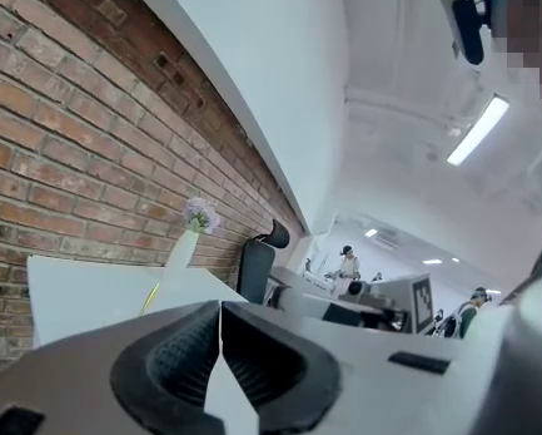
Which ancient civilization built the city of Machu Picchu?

The Inca civilization built Machu Picchu.

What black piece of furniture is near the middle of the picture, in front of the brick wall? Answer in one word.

Chair

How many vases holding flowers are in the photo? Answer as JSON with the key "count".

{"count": 1}

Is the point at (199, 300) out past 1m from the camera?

No.

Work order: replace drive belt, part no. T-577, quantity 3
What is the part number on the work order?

Part no. T-577

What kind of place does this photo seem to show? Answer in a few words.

An indoor workspace or lab

